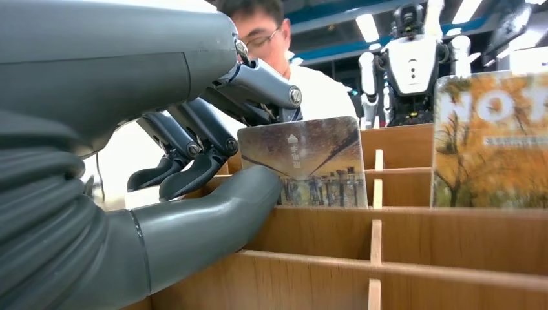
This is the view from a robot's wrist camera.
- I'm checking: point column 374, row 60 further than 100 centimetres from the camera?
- yes
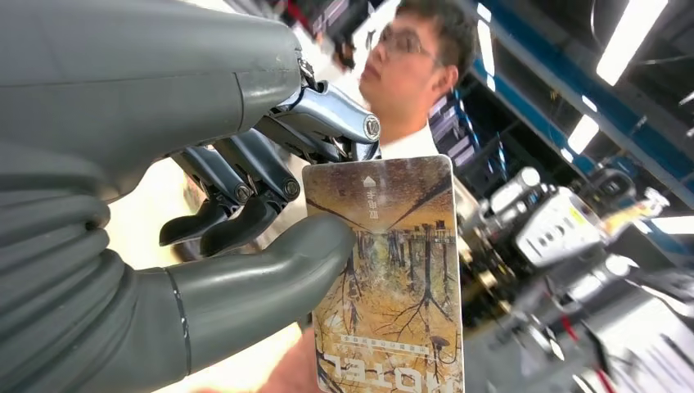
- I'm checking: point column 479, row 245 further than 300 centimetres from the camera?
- no
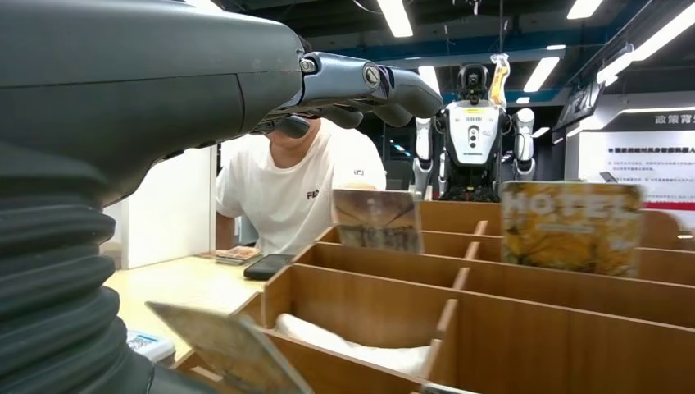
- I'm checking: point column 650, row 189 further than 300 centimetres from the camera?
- yes
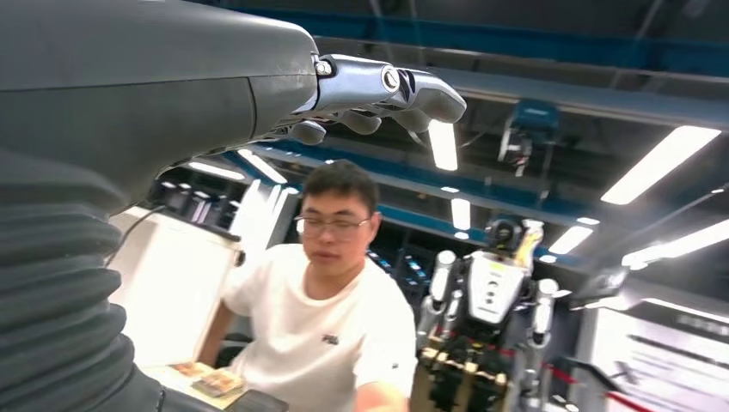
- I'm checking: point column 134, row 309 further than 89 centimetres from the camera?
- no
